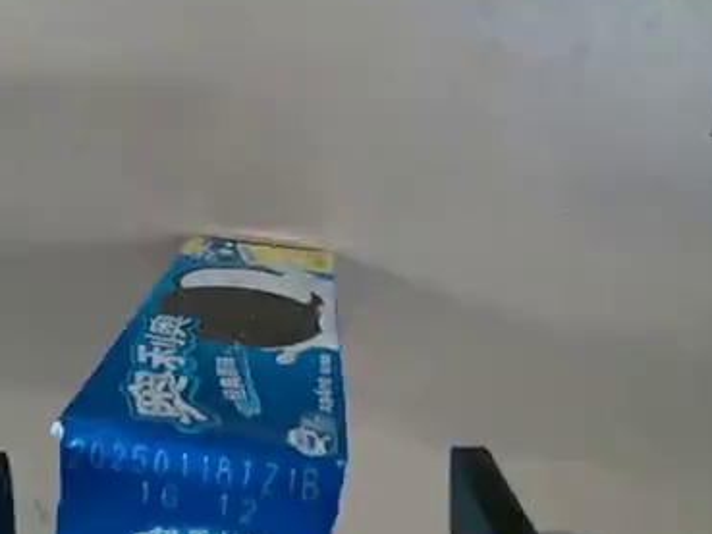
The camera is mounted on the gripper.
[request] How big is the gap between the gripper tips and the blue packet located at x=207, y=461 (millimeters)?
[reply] The distance from the fingertips to the blue packet located at x=207, y=461 is 7 millimeters.
